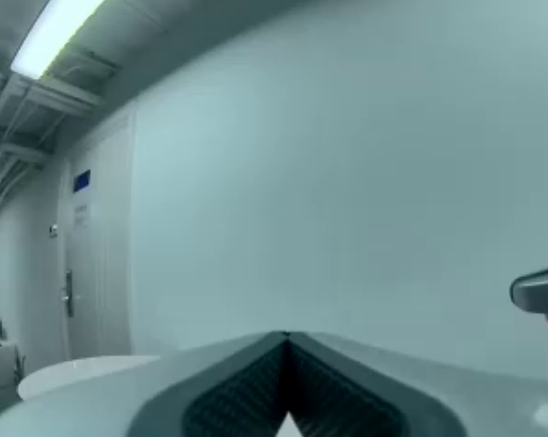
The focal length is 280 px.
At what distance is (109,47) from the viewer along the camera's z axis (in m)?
1.418

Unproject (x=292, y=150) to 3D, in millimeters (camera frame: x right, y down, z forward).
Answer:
(61, -226, 902)

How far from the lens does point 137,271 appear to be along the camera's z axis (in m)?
1.273

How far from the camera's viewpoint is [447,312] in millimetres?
647

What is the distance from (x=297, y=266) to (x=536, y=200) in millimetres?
695

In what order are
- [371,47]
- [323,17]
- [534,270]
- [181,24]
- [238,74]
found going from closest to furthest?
1. [534,270]
2. [371,47]
3. [323,17]
4. [238,74]
5. [181,24]

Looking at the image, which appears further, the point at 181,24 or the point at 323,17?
the point at 181,24

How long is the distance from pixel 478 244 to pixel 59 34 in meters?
1.765

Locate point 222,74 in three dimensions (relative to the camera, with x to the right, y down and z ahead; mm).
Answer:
(-224, -611, 1090)

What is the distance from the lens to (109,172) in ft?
4.871

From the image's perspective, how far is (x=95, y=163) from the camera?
5.246ft

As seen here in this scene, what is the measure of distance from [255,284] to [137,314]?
0.717 m

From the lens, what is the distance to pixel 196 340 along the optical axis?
1.061 meters

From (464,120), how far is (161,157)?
1.208m

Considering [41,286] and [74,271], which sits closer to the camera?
[74,271]

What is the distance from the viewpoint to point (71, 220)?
1.730m

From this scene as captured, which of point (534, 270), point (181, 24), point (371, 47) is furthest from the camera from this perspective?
point (181, 24)

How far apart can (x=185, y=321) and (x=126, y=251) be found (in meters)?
0.514

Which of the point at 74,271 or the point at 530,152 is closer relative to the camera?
the point at 530,152

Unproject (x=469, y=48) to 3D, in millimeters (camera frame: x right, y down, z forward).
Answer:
(575, -491, 628)

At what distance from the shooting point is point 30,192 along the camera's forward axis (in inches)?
91.49

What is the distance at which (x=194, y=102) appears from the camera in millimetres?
1159

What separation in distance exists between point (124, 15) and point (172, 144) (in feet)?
2.808
